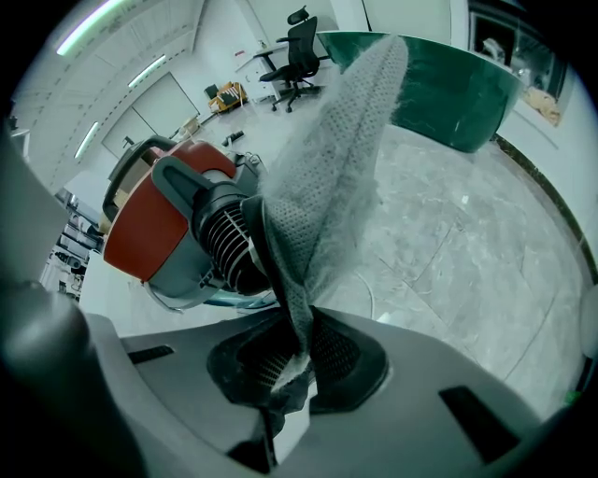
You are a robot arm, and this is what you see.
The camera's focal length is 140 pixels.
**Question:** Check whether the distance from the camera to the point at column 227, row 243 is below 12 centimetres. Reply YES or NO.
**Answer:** YES

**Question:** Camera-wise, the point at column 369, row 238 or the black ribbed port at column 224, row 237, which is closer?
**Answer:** the black ribbed port at column 224, row 237

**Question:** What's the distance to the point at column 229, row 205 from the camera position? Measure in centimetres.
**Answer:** 9.0 centimetres

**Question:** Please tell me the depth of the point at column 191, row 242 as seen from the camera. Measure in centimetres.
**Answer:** 12.0 centimetres

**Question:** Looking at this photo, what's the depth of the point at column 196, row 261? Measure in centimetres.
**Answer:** 13.3 centimetres

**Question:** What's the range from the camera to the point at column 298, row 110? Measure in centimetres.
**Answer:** 116.7 centimetres

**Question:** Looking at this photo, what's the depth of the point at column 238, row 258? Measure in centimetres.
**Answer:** 7.6 centimetres

